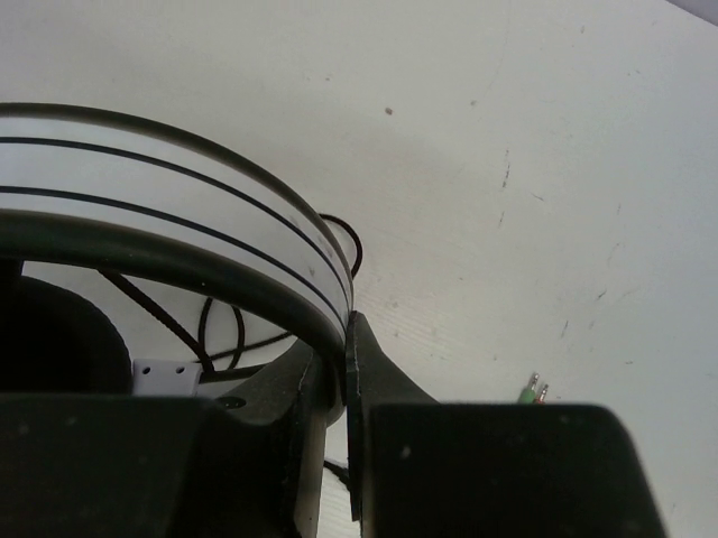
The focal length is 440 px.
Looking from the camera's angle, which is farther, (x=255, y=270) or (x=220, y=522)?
(x=255, y=270)

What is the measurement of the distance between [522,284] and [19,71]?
1.366 ft

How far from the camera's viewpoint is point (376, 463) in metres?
0.03

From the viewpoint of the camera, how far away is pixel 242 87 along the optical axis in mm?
342

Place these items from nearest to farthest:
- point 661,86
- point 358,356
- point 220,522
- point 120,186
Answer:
1. point 220,522
2. point 120,186
3. point 358,356
4. point 661,86

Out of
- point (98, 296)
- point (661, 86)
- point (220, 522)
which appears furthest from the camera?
point (661, 86)

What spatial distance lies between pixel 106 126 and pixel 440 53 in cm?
35.0

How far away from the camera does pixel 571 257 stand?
1.199 ft

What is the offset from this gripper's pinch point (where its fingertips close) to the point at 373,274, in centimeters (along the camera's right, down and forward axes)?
(1.7, -1.8, 19.2)

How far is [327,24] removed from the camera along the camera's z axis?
357 millimetres

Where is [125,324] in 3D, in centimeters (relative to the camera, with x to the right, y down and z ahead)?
(-16.8, 3.5, 31.3)

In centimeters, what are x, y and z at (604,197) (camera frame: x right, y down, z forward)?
(21.1, -6.7, 37.5)

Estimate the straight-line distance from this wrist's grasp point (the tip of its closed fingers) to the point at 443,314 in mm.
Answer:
210

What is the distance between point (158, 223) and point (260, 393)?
0.04 metres

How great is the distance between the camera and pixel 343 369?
104 mm

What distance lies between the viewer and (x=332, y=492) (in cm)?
6.4

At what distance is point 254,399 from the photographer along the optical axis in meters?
0.08

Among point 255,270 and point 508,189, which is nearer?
point 255,270

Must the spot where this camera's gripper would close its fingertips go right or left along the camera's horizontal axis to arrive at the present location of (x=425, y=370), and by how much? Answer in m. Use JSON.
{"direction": "right", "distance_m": 0.058}

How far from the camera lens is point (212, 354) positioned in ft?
1.05

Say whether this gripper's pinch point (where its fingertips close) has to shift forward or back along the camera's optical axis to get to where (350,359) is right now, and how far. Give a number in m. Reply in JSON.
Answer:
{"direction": "back", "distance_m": 0.048}

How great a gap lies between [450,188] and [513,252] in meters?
0.07

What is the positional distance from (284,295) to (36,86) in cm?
35.2

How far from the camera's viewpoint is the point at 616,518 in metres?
0.03

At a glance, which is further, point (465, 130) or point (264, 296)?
point (465, 130)

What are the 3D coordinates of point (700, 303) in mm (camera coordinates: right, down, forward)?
(297, 24, 378)

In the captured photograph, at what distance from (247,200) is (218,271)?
2.1 centimetres
